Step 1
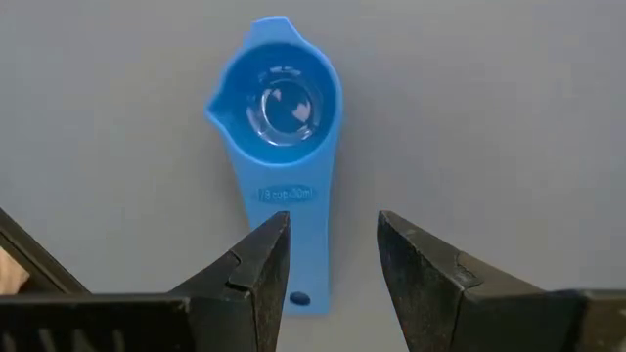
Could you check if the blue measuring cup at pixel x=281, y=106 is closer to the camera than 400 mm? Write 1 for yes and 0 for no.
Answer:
1
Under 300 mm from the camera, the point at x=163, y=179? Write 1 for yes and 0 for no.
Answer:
1
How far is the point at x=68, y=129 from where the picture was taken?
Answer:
around 181 mm
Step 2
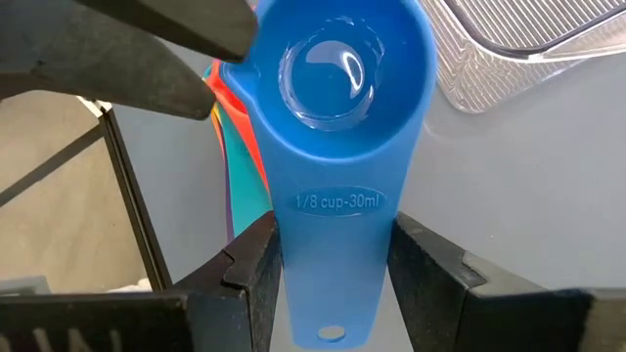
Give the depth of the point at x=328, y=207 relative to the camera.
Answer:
around 94 mm
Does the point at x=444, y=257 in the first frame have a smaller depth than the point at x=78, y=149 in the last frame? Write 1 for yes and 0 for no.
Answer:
1
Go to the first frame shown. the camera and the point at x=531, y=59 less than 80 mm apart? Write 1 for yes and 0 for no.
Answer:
0
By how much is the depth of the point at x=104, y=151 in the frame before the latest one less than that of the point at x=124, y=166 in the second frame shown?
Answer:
97 mm
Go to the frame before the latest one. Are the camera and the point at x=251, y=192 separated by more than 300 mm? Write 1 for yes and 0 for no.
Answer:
0
